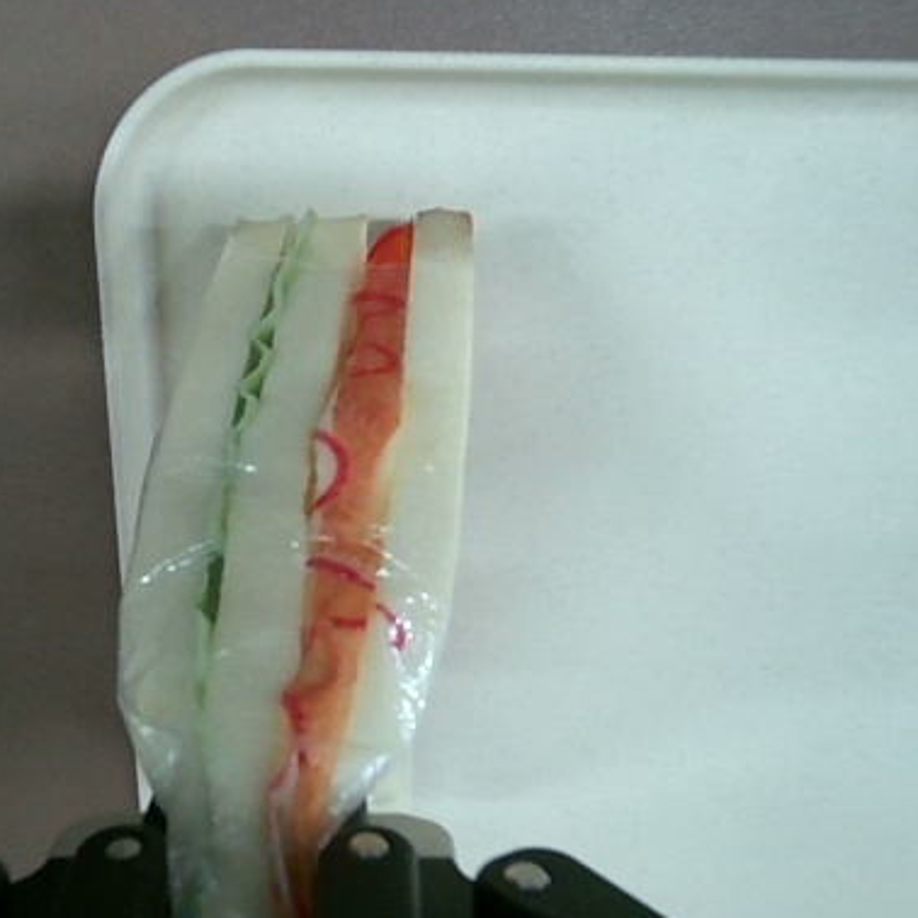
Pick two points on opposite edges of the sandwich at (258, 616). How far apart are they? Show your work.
True size ≈ 4.6 cm
Edges: (121, 598), (439, 640)
Size in pixels = √((439 − 121)² + (640 − 598)²) = 321 px
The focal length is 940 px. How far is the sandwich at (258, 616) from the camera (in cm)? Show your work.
Distance from the camera = focal length × true size ÷ size in pixels = 940 × 4.6 ÷ 321 = 13.5 cm
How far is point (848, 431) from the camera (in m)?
0.219
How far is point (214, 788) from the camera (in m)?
0.122
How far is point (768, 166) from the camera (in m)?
0.199
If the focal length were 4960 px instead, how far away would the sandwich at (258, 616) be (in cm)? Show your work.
Distance from the camera = focal length × true size ÷ size in pixels = 4960 × 4.6 ÷ 321 = 71.1 cm
